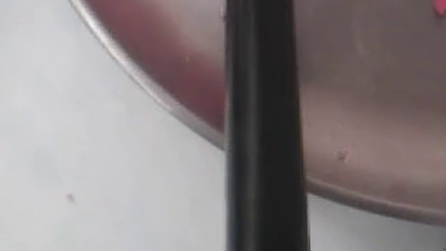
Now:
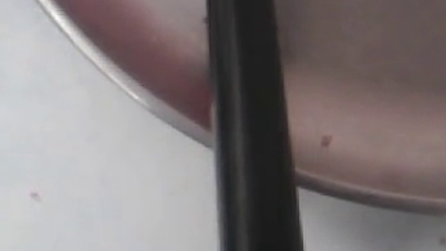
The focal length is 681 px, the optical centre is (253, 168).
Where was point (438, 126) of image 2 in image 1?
[444, 145]
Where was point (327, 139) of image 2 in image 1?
[343, 154]
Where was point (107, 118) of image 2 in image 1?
[138, 128]
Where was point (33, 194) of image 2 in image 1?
[69, 196]
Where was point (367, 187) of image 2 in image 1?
[378, 198]
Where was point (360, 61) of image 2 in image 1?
[375, 83]
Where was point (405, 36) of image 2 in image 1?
[416, 62]
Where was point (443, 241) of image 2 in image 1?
out of view
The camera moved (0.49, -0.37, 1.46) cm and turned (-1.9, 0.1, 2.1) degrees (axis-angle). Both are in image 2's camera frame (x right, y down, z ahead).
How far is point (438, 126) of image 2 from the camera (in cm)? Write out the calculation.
In image 1: (444, 145)
Lens distortion: small
Corrected for the turn = (444, 145) rotated by (1.9, -0.1, -2.1) degrees = (442, 115)
Parallax in y = 115 - 126 = -11 px
Pixels from centre = 115 - 168 = -53 px
Depth = (focal length · move down - pixels from centre · move ahead) / parallax = (681 · (-0.37) - (-53) · 1.46) / (-11) = (-251.97 - (-77.38)) / (-11) = -174.59 / (-11) = 15.9 cm
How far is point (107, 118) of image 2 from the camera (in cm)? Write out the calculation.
In image 1: (138, 128)
Lens distortion: small
Corrected for the turn = (138, 128) rotated by (1.9, -0.1, -2.1) degrees = (135, 110)
Parallax in x = 135 - 107 = 28 px
Pixels from centre = 135 - 253 = -118 px
Depth = (focal length · move right - pixels from centre · move ahead) / parallax = (681 · 0.49 - (-118) · 1.46) / 28 = (333.69 - (-172.28)) / 28 = 505.97 / 28 = 18.1 cm
